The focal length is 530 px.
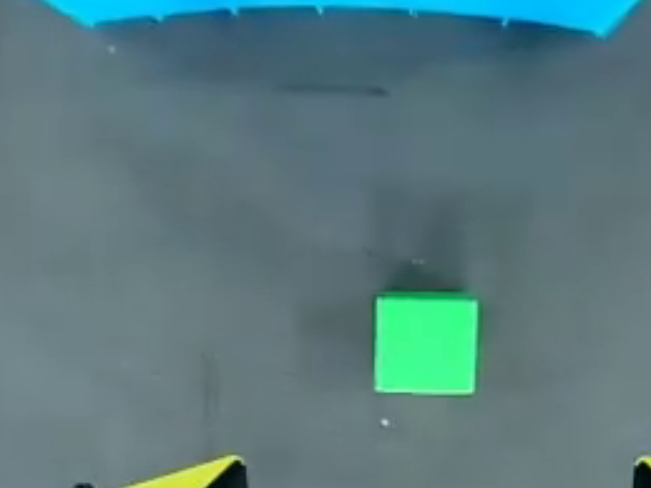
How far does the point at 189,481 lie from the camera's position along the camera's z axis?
8.6 cm

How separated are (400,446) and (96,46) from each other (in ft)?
0.665

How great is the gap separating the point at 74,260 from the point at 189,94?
3.17 inches

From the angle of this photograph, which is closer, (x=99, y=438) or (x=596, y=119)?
(x=596, y=119)

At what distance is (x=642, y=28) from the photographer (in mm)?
166

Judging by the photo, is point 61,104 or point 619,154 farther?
point 61,104

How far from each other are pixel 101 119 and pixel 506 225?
0.538 feet

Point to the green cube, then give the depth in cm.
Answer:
(428,343), 15.1 cm

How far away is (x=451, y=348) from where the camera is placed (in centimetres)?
15.0

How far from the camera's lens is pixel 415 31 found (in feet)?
0.594

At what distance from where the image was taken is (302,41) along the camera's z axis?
0.188 meters

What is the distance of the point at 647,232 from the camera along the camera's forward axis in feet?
0.543

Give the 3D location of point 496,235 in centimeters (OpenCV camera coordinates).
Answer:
(5.8, -0.3, 17.5)

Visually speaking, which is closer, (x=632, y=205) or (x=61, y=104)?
(x=632, y=205)

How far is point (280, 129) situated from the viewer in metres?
0.189

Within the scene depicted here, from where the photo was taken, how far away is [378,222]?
0.183m

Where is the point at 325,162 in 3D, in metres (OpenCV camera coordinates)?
(-0.001, -0.028, 0.186)

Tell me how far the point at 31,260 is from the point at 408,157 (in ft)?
0.539
